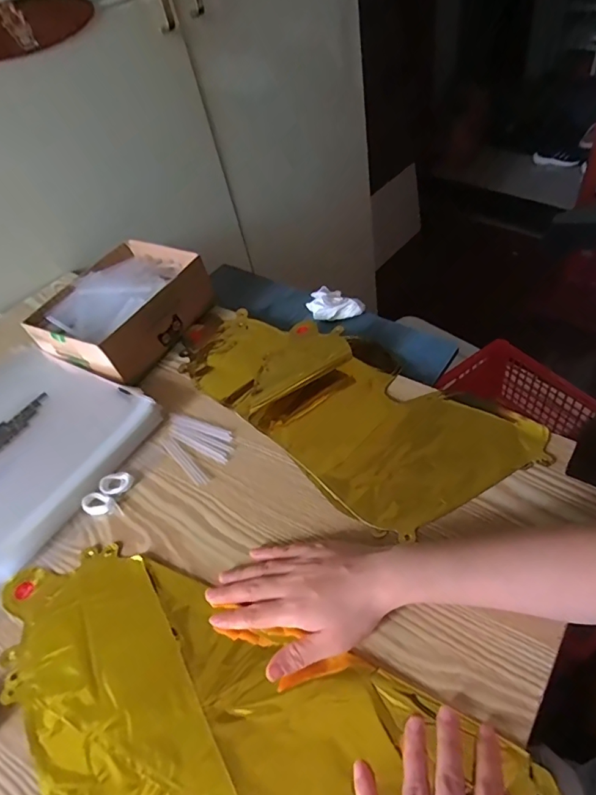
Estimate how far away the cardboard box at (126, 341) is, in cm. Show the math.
Endpoints: (66, 361), (199, 255)
Real size ≈ 21.3 cm
Size in the image = √((199 − 66)² + (361 − 255)²) = 170 px
Focal length ≈ 480 px
Distance from the camera = focal length × real size / size in the image = 480 × 21.3 / 170 = 60.1 cm
